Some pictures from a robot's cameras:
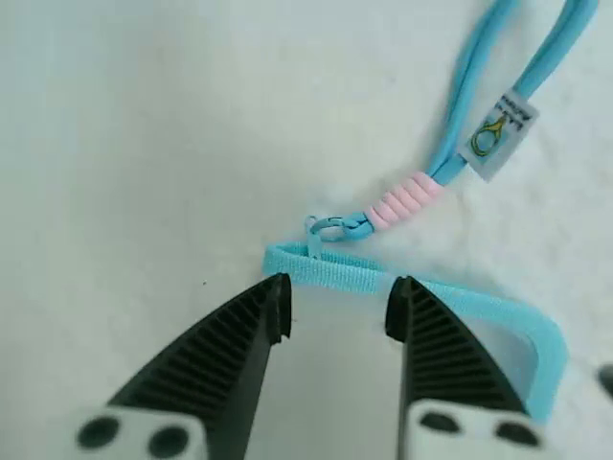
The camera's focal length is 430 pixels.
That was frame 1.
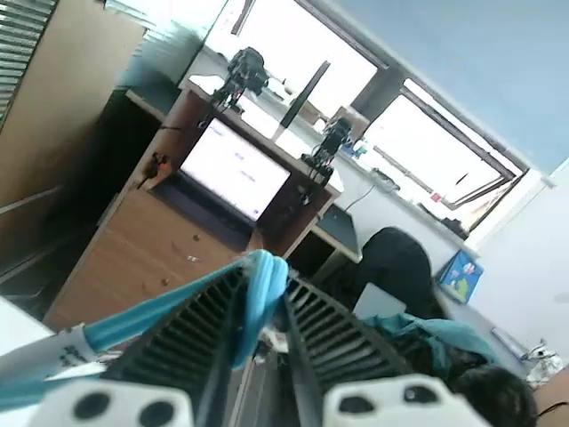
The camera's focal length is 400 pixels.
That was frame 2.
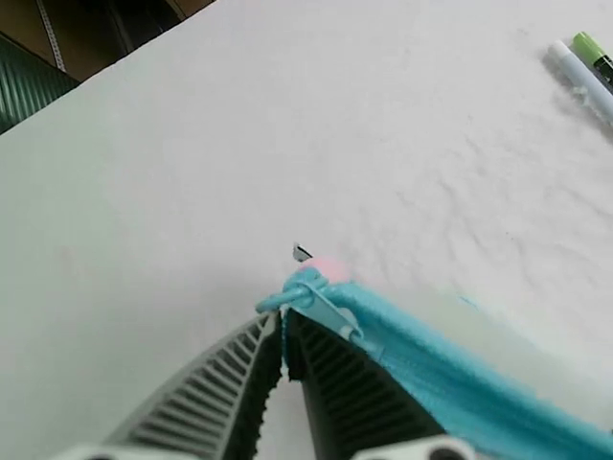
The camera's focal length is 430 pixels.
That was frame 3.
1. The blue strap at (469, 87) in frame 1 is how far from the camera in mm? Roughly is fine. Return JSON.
{"estimate_mm": 178}
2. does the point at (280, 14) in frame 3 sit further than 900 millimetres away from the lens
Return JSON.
{"estimate": false}
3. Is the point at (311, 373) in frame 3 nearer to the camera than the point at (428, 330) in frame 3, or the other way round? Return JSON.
{"estimate": "point at (311, 373) in frame 3"}
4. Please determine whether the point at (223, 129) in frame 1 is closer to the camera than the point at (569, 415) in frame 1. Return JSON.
{"estimate": false}
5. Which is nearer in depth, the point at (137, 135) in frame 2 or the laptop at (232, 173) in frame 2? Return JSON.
{"estimate": "laptop at (232, 173) in frame 2"}
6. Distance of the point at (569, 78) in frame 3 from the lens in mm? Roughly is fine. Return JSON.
{"estimate_mm": 296}
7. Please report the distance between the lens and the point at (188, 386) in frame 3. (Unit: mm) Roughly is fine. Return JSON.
{"estimate_mm": 92}
